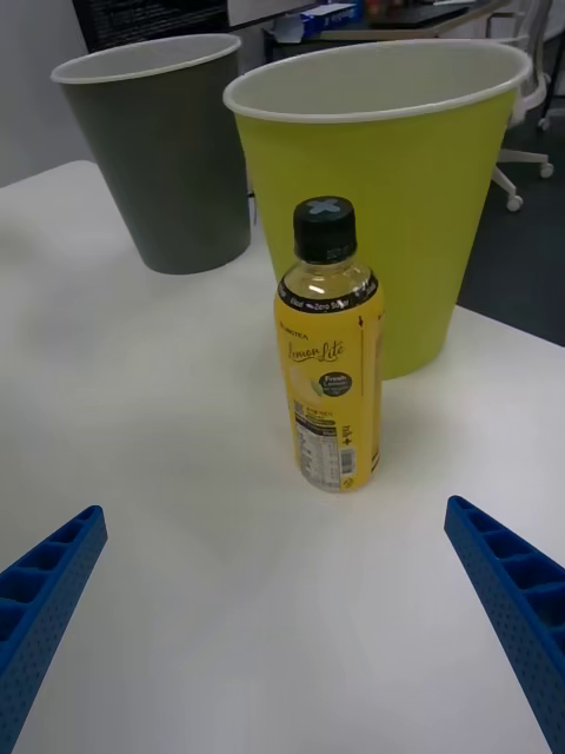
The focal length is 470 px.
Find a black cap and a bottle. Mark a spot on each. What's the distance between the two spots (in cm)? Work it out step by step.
Black cap: pixel (318, 229), depth ≈ 21.9 cm
Bottle: pixel (328, 321), depth ≈ 23.6 cm
Difference across the image ≈ 4.2 cm
Depth difference = 23.6 - 21.9 = 1.7 cm
Total distance = √(difference across the image² + depth difference²) = √(4.2² + 1.7²) = 4.5 cm
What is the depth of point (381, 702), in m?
0.247
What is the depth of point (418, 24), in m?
1.659
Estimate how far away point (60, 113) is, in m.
1.693
